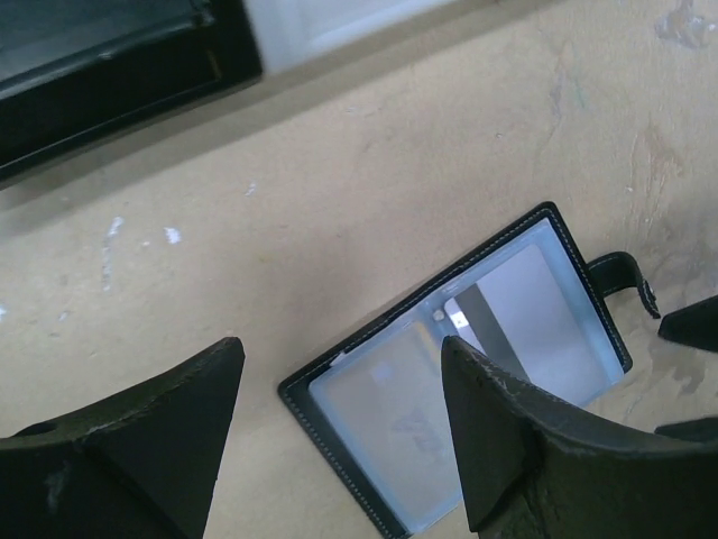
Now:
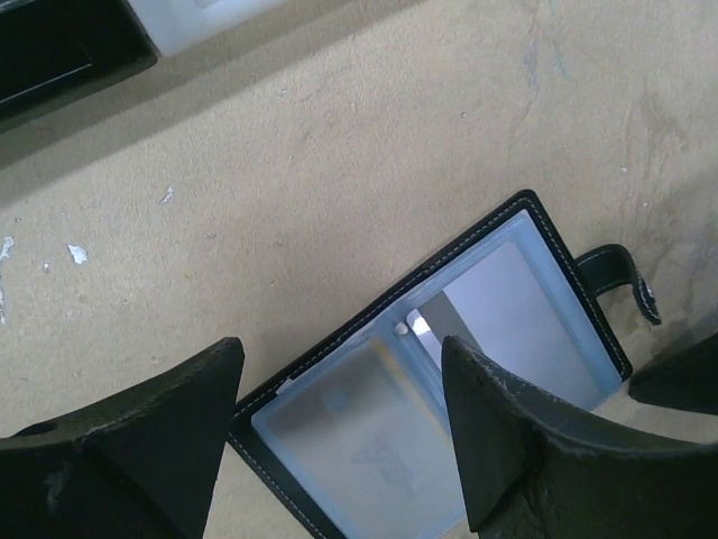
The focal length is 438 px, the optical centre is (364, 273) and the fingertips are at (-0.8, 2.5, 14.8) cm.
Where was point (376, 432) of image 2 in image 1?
[413, 404]
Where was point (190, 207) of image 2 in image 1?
[268, 200]
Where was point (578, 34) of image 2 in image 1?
[595, 73]
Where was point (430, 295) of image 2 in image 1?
[464, 287]
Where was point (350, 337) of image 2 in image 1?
[396, 319]
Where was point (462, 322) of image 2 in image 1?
[491, 312]
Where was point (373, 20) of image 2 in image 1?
[428, 53]
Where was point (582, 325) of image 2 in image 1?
[592, 321]
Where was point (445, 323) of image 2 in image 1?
[477, 312]
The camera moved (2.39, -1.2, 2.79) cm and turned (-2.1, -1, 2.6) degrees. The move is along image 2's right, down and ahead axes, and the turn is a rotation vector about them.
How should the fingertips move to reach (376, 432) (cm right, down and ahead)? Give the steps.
Same point in image 1: (413, 404)
Lens distortion: small
With the camera's turn undone = (413, 404) rotated by (2.1, 1, -2.6) degrees = (426, 384)
Parallax in x = 426 − 376 = 50 px
Pixels from centre = 426 − 364 = 62 px
Depth = (focal length × move right − pixels from centre × move ahead) / parallax = (438 × 2.39 − 62 × 2.79) / 50 = (1046.82 − 172.98) / 50 = 873.84 / 50 = 17.5 cm
Right of the camera = (x − centre x) × depth / focal length = (376 − 364) × 17.5 / 438 = 0.5 cm
Down from the camera = (y − centre y) × depth / focal length = (432 − 273) × 17.5 / 438 = 6.4 cm
From the fingertips = (right, down, depth) − fingertips = (0.5, 6.4, 17.5) − (-0.8, 2.5, 14.8) = (1.3, 3.9, 2.7) cm
Between the fingers? no
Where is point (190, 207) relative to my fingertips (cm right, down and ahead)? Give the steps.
Same point in image 1: (268, 200)
Lens distortion: small
With the camera's turn undone = (268, 200) rotated by (2.1, 1, -2.6) degrees = (272, 188)
Parallax in x = 272 − 190 = 82 px
Pixels from centre = 272 − 364 = -92 px
Depth = (focal length × move right − pixels from centre × move ahead) / parallax = (438 × 2.39 − (-92) × 2.79) / 82 = (1046.82 − (-256.68)) / 82 = 1303.5 / 82 = 15.9 cm
Right of the camera = (x − centre x) × depth / focal length = (190 − 364) × 15.9 / 438 = -6.3 cm
Down from the camera = (y − centre y) × depth / focal length = (207 − 273) × 15.9 / 438 = -2.4 cm
From the fingertips = (right, down, depth) − fingertips = (-6.3, -2.4, 15.9) − (-0.8, 2.5, 14.8) = (-5.5, -4.9, 1.1) cm
Between the fingers? no
